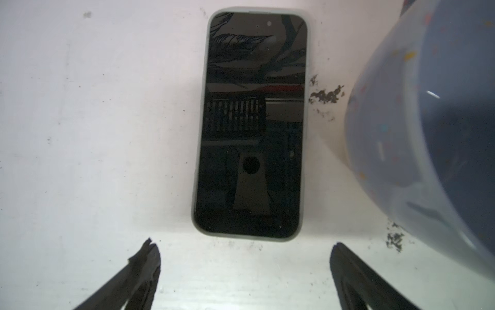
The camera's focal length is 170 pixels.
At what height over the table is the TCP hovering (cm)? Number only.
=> 3.1
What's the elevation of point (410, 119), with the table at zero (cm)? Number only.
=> 7.4
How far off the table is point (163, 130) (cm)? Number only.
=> 0.0
